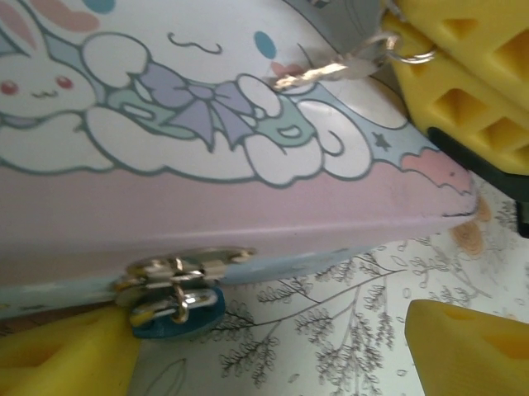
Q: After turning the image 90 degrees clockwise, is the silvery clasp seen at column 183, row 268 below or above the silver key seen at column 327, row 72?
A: Above.
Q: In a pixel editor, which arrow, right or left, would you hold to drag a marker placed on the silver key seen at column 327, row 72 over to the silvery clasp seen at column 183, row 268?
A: Left.
